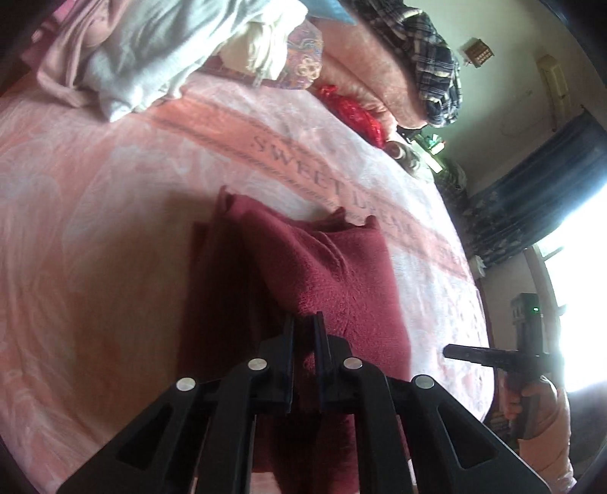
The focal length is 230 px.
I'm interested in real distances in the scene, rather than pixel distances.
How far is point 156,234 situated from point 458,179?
8.062 ft

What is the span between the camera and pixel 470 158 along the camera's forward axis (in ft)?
5.908

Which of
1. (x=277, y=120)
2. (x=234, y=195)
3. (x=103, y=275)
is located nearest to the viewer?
(x=103, y=275)

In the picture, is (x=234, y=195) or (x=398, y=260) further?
(x=398, y=260)

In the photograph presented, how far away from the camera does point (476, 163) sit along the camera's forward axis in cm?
184.7

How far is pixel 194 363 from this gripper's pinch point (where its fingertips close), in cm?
9.9

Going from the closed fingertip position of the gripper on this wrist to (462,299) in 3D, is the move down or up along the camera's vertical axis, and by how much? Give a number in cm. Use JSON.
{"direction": "down", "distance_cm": 9.0}

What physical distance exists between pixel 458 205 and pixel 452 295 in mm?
2134

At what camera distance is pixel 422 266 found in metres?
0.479

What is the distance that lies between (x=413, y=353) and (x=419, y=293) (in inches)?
5.27

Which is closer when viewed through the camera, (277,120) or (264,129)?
(264,129)

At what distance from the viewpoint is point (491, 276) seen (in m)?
1.744

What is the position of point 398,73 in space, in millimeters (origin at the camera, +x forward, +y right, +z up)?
(556, 329, 633)

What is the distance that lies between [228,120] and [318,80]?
1.720ft

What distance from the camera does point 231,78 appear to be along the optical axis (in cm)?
40.3

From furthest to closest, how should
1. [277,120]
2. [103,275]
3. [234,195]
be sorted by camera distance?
[277,120] → [234,195] → [103,275]

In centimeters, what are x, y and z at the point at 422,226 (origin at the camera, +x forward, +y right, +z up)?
(59.3, 34.2, 9.1)

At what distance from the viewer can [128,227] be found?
182mm

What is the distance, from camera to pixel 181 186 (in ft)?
0.772

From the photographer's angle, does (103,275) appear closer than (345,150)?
Yes

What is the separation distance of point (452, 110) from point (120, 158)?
1.069 meters

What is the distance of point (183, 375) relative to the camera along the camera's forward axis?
150 millimetres

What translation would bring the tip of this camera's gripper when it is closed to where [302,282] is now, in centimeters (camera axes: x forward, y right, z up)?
(1.9, 0.0, 1.9)

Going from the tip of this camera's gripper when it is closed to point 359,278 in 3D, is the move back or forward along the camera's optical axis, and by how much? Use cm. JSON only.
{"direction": "forward", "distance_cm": 9.6}

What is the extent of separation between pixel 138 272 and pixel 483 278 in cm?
255.6

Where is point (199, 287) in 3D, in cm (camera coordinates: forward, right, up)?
(17.9, -8.5, -2.5)

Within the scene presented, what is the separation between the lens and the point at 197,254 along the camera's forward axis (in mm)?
215
